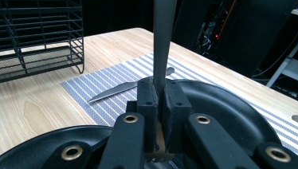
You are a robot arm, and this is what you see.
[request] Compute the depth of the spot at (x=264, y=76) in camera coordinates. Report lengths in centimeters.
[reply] about 174.8 cm
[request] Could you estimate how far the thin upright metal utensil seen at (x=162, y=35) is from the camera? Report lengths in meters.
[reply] about 0.081 m
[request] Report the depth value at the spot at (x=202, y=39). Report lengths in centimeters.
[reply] about 176.8 cm
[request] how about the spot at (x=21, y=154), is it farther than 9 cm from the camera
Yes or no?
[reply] yes
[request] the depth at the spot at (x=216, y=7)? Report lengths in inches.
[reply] about 67.6 in
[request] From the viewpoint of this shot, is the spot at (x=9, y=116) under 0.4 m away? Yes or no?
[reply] yes
